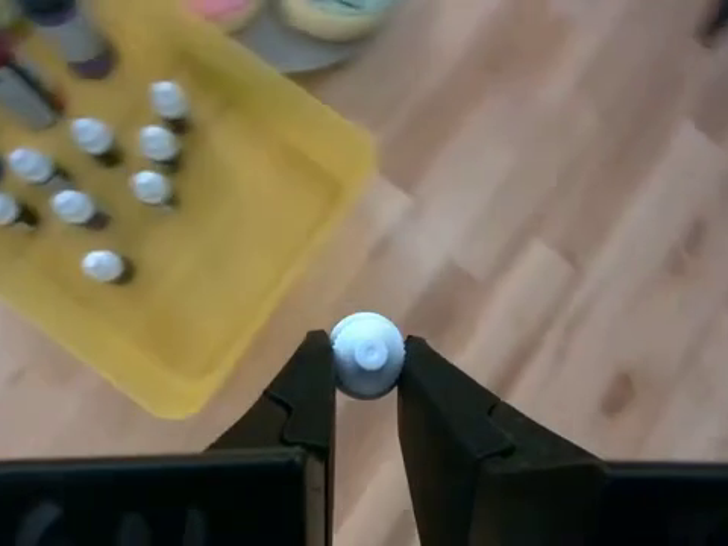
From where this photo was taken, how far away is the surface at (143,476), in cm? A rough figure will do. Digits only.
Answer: 3
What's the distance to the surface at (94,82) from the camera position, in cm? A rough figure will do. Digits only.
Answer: 32
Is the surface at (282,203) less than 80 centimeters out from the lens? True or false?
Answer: True.
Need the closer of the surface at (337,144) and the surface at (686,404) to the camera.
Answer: surface at (337,144)
